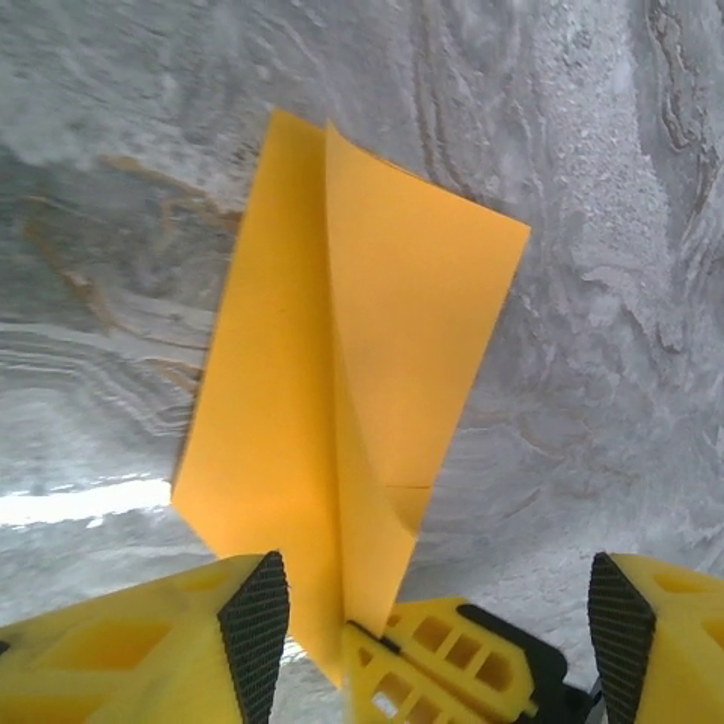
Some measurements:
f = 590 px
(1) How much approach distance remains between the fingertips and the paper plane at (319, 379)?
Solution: 7.8 cm
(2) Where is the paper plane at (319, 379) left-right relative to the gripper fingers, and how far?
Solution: left 3.3 cm
